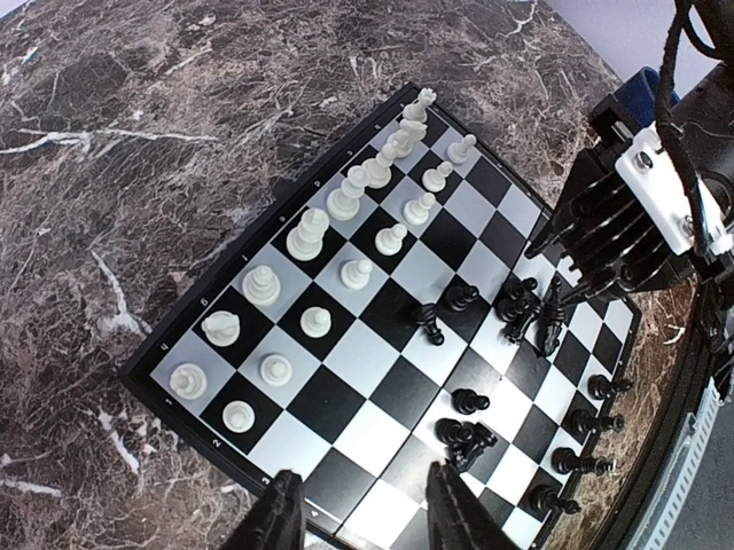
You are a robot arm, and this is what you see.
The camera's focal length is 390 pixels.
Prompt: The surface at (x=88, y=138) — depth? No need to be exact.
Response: 21 cm.

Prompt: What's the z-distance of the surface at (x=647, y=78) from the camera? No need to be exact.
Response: 31 cm.

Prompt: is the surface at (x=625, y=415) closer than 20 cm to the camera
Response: No.

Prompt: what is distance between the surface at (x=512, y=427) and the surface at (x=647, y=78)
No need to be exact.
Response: 39 cm.

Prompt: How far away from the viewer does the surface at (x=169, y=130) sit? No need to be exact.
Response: 23 cm.

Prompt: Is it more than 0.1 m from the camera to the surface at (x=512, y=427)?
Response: Yes.

